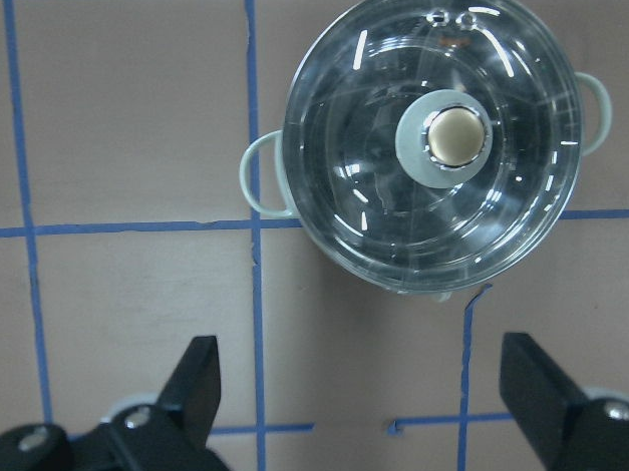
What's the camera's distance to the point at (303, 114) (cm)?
38.2
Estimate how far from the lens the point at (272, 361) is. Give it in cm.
53.7
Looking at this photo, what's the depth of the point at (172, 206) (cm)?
50.6
